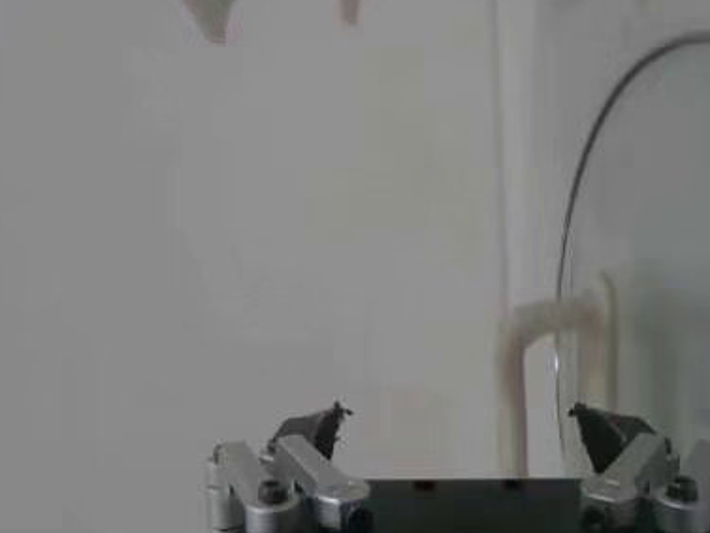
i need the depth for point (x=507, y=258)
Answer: 0.551 m
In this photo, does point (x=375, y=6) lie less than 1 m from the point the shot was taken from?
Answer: yes
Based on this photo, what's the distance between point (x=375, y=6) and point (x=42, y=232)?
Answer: 0.360 m
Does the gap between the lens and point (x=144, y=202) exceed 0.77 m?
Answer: no
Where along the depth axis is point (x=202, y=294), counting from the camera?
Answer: 0.584 m
